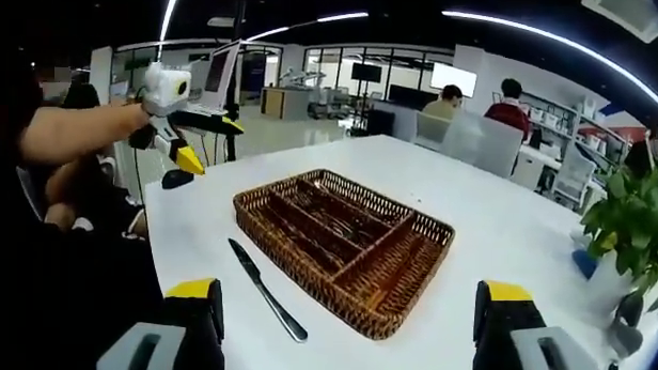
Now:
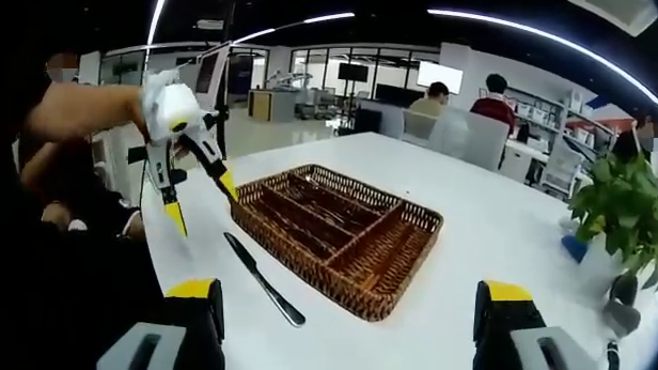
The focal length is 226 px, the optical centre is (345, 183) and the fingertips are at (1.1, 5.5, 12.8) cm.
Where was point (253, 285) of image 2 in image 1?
[256, 294]
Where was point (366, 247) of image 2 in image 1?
[375, 260]
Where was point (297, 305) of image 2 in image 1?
[300, 320]
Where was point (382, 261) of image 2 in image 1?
[390, 276]
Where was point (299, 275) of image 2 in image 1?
[304, 288]
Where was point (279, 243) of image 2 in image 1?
[284, 254]
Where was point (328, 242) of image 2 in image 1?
[335, 253]
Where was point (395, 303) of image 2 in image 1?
[401, 322]
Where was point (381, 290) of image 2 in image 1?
[388, 307]
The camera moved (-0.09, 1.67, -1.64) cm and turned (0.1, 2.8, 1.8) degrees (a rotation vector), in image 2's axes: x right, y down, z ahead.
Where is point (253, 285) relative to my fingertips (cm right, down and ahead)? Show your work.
Match in image 1: (256, 294)
Lens distortion: too large to triangulate
Depth ≈ 27.4 cm
Right of the camera ≈ -12.9 cm
Down from the camera ≈ 14.3 cm
Offset = (right, down, depth) - fingertips = (-12.9, 14.3, 27.4) - (1.1, 5.5, 12.8) = (-14.0, 8.8, 14.6) cm
Between the fingers? no
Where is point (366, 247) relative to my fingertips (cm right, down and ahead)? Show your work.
Match in image 1: (375, 260)
Lens distortion: too large to triangulate
Depth ≈ 36.4 cm
Right of the camera ≈ 3.5 cm
Down from the camera ≈ 10.7 cm
Offset = (right, down, depth) - fingertips = (3.5, 10.7, 36.4) - (1.1, 5.5, 12.8) = (2.4, 5.2, 23.6) cm
Between the fingers? no
